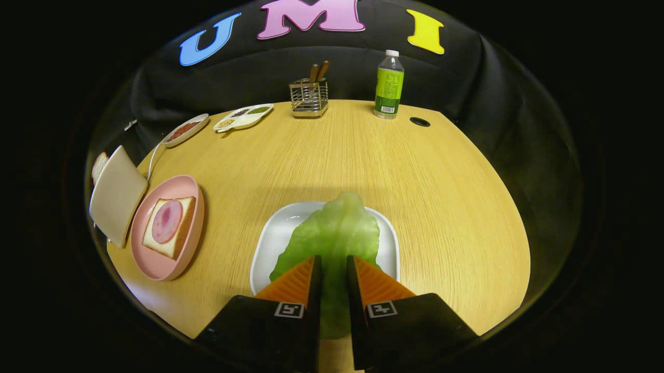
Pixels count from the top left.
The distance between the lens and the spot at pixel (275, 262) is 14.7 cm.
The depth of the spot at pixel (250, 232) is 17.2 cm.
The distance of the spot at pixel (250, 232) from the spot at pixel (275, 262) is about 5.3 cm.
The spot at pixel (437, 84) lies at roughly 45.6 cm from the camera.
